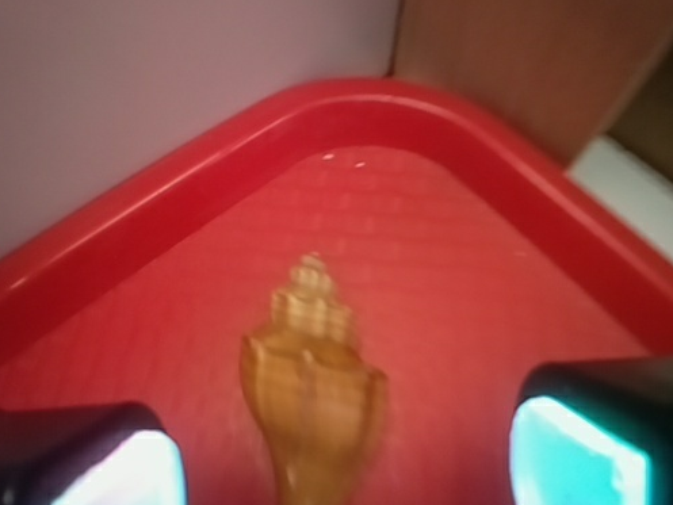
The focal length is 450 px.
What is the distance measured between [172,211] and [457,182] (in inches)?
3.56

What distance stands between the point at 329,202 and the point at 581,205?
7.5 cm

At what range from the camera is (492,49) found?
0.131m

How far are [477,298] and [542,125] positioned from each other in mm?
57

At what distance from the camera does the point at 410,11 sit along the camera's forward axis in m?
0.147

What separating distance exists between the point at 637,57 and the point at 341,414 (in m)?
0.110

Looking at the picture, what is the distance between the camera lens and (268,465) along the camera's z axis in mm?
112

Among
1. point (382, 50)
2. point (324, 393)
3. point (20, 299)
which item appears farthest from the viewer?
point (382, 50)

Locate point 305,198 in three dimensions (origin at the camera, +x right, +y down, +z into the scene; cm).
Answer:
(-1.0, -1.7, 14.5)

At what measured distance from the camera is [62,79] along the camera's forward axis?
0.104 meters

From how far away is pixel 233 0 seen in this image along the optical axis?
12.0 centimetres

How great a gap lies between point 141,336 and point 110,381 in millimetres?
14

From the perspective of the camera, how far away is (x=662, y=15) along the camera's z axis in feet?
0.298

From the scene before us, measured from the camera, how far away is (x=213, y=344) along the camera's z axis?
12.5 centimetres

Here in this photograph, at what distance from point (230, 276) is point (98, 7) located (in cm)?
7.6

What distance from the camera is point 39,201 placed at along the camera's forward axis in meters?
0.120

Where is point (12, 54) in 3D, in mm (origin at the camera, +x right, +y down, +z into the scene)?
(-71, -43, 93)

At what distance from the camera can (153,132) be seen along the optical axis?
0.426 ft

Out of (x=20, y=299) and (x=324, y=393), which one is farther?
(x=20, y=299)

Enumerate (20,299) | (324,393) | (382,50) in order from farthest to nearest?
1. (382,50)
2. (20,299)
3. (324,393)

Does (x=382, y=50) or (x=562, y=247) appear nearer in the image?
(x=562, y=247)

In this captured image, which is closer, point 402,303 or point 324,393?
point 324,393

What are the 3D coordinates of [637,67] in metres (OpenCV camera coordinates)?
(0.073, -0.045, 0.102)
